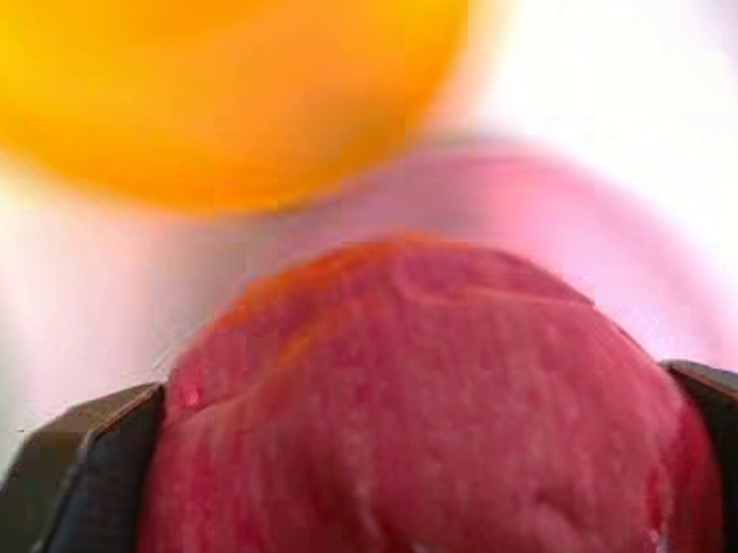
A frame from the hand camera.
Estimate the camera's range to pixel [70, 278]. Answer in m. Close to 0.182 metres.
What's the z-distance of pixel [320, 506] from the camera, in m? It's 0.067 metres away.
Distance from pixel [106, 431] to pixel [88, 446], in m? Just about 0.003 metres.
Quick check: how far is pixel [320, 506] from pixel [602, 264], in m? 0.219 metres
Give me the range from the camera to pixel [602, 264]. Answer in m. Depth: 0.269 metres.
